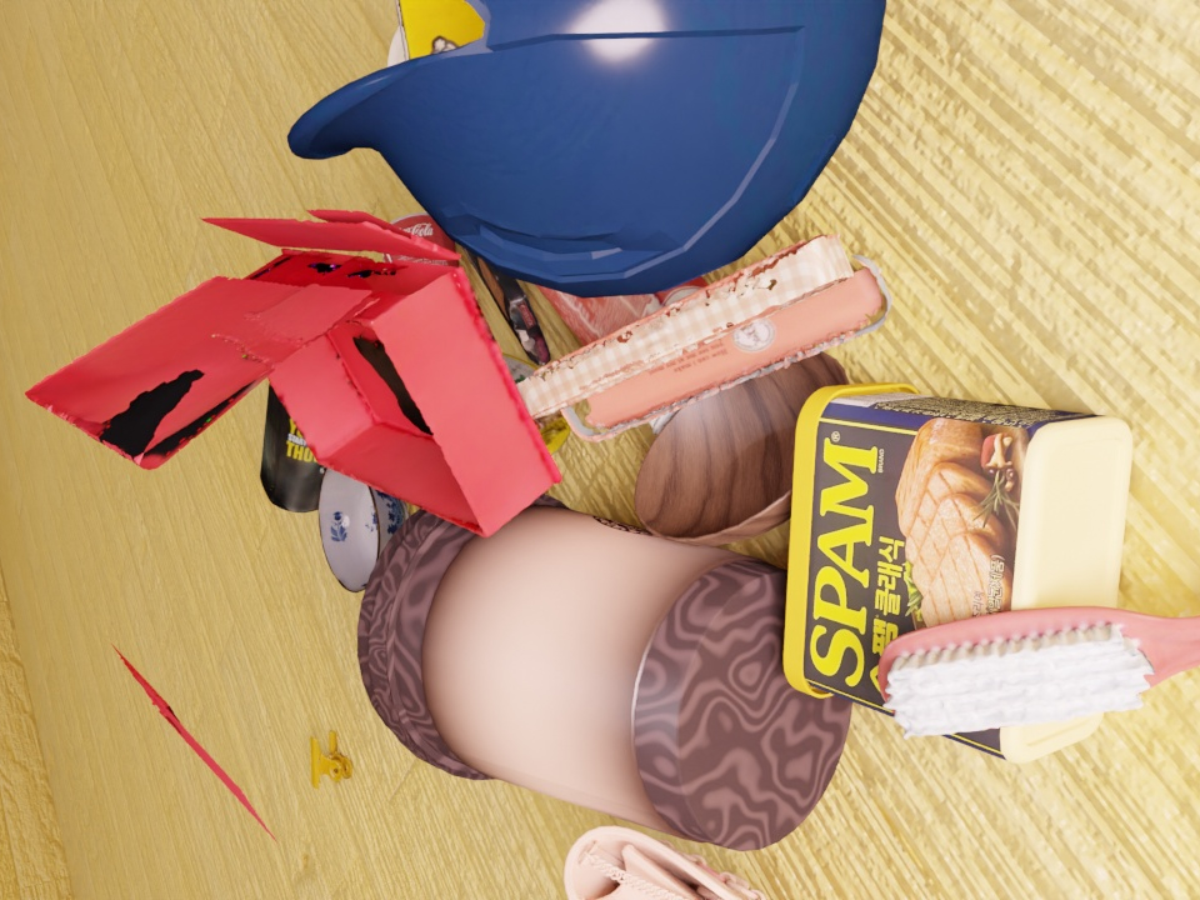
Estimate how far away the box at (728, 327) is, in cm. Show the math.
Opposite edges: (531, 415), (875, 268)
Actual size ~ 18.2 cm
Size in the image = sqrt((875 - 531)**2 + (415 - 268)**2) = 374 px
Focal length ~ 1150 px
Distance from the camera = focal length * actual size / size in the image = 1150 * 18.2 / 374 = 56.0 cm
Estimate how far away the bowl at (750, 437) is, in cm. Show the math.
Opposite edges: (802, 360), (721, 545)
Actual size ~ 9.8 cm
Size in the image = sqrt((802 - 721)**2 + (545 - 360)**2) = 202 px
Distance from the camera = focal length * actual size / size in the image = 1150 * 9.8 / 202 = 55.8 cm
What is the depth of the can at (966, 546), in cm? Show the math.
Opposite edges: (1009, 404), (1009, 762)
Actual size ~ 14.5 cm
Size in the image = 762 - 404 = 358 px
Distance from the camera = focal length * actual size / size in the image = 1150 * 14.5 / 358 = 46.6 cm
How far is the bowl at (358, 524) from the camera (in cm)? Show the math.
Opposite edges: (384, 493), (342, 586)
Actual size ~ 8.4 cm
Size in the image = sqrt((384 - 342)**2 + (586 - 493)**2) = 102 px
Distance from the camera = focal length * actual size / size in the image = 1150 * 8.4 / 102 = 94.7 cm
